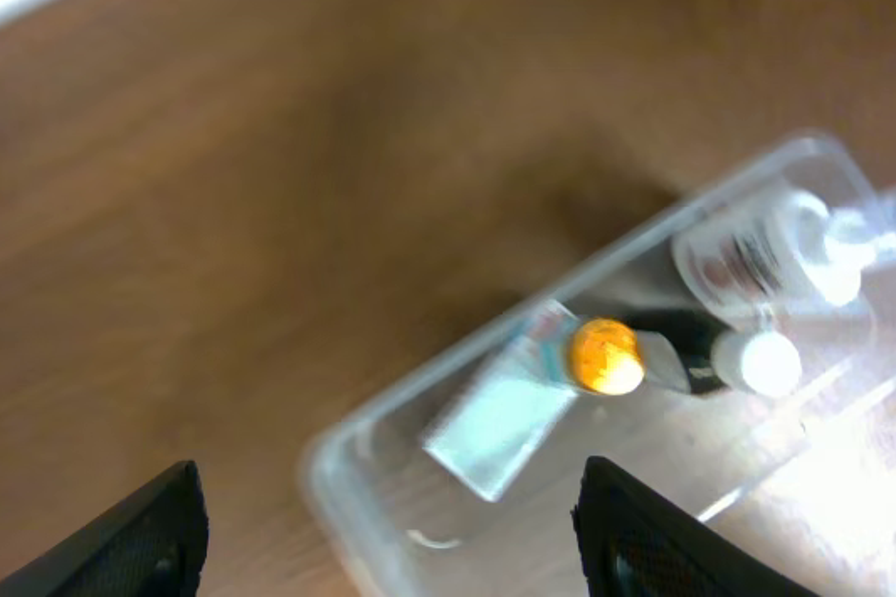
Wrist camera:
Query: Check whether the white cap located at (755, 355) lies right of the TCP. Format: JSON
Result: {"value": true}
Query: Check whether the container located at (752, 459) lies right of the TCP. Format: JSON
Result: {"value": true}
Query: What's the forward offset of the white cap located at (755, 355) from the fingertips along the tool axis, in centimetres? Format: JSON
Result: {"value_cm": 14.3}
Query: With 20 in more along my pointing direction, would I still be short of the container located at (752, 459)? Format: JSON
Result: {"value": false}
